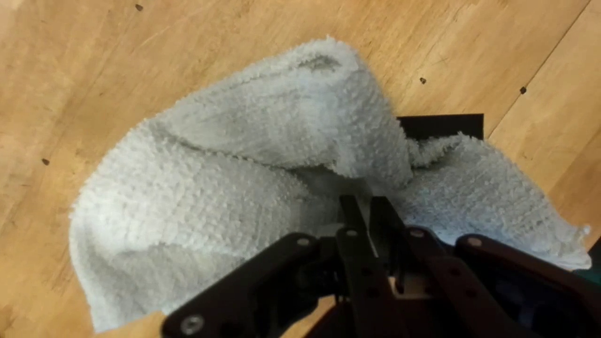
Can you see whether the point at (148, 37) or the point at (465, 244) is farther from the camera?
Options: the point at (465, 244) | the point at (148, 37)
the point at (148, 37)
If I'm looking through this camera, how far away is the point at (189, 42)?
Options: 60.5 cm | 267.1 cm | 127.1 cm | 28.8 cm
28.8 cm
Which is the closer of the two, the point at (433, 277) or the point at (250, 24)?
Options: the point at (250, 24) | the point at (433, 277)
the point at (433, 277)
Has the point at (443, 81) got more than 20 cm of space between it and the camera?
Options: Yes | No
Yes
From where this photo was taken, how far away is the point at (451, 120)?
Options: 30.2 cm | 65.1 cm
30.2 cm
